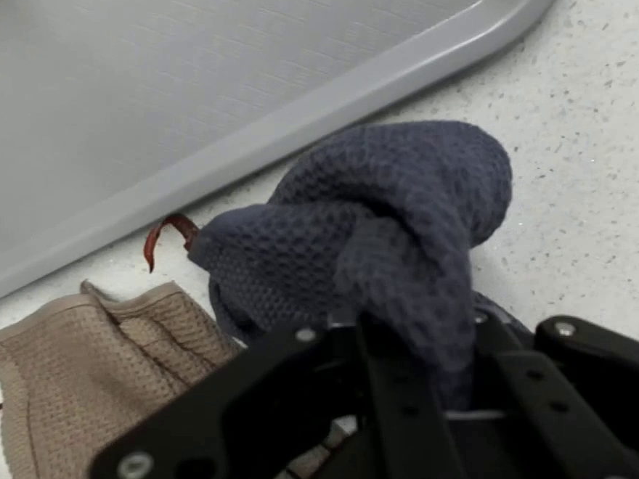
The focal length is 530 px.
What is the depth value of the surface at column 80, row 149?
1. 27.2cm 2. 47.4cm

1

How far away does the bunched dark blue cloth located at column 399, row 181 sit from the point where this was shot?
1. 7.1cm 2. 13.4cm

2

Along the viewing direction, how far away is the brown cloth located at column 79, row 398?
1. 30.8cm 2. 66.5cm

1

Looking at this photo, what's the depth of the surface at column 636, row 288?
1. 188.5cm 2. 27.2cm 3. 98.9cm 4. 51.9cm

2

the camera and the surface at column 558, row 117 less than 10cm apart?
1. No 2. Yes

1

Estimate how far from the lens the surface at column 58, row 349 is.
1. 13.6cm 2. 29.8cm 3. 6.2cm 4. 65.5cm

2

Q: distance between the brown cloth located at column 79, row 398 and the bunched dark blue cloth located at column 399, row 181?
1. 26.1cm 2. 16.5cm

1

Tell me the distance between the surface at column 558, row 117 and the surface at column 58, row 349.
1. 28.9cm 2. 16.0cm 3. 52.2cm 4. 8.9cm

1

